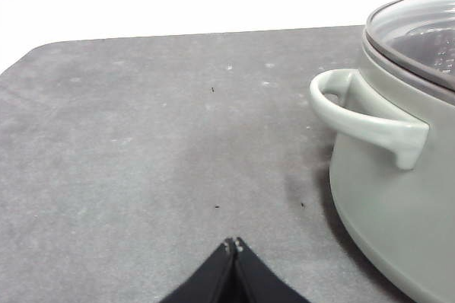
> What's the z-distance of the lid from the camera? Give it in m.
0.263
> You're looking through the wrist camera. How would you move to aim straight at the lid? Give it in m. Positive means right and up.
[0.143, 0.083]
